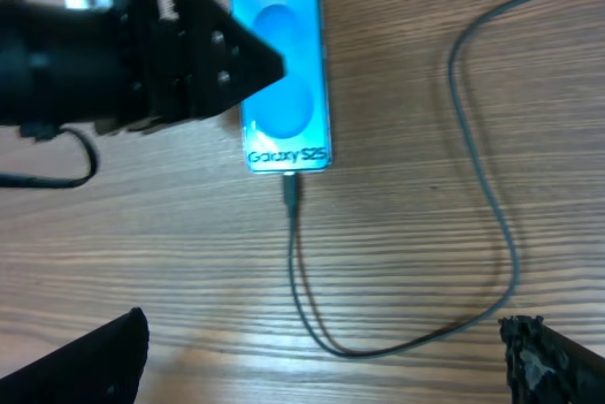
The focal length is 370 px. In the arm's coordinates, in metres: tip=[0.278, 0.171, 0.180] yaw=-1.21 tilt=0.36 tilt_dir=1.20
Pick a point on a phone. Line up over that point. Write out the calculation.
Phone: pixel (286, 122)
Going straight down, the gripper lands at: (400, 196)
Gap right in the picture ≈ -0.079 m
Gap up in the picture ≈ 0.053 m
Picture right, in the arm's axes = (cos(yaw), sin(yaw)) = (cos(-1.21), sin(-1.21)) = (0.353, -0.936)
Picture up, in the arm's axes = (-sin(yaw), cos(yaw)) = (0.936, 0.353)
Move = gap right × picture right + gap up × picture up = -0.079 × (0.353, -0.936) + 0.053 × (0.936, 0.353) = (0.022, 0.093) m
New position = tip + move = (0.278, 0.171) + (0.022, 0.093) = (0.300, 0.264) m
Distance to move = √(0.022² + 0.093²) = 0.096 m
Already lined up (within 0.02 m)? 0.096 ≥ 0.02, so no
